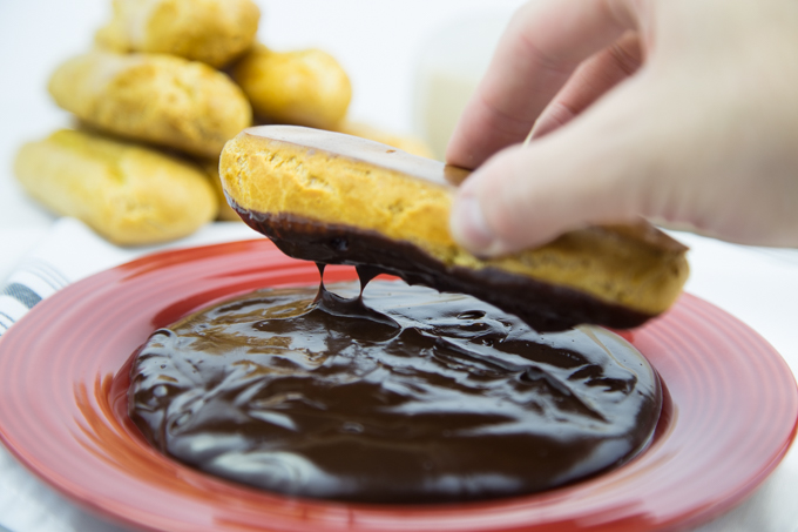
I need to know which of the golden baked pastry at (418, 238) and the blurred pastry in background at (117, 186) is farther from the camera. Return JSON. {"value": "blurred pastry in background"}
Let me know whether the blurred pastry in background at (117, 186) exceeds 6.9 cm in width. Return JSON. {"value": false}
What's the real length of the golden baked pastry at (418, 238), longest dimension in centimeters? Return JSON. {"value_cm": 12.6}
Any idea how far the blurred pastry in background at (117, 186) is from the golden baked pastry at (418, 238) in centimeters? Return JSON. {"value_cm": 21.8}
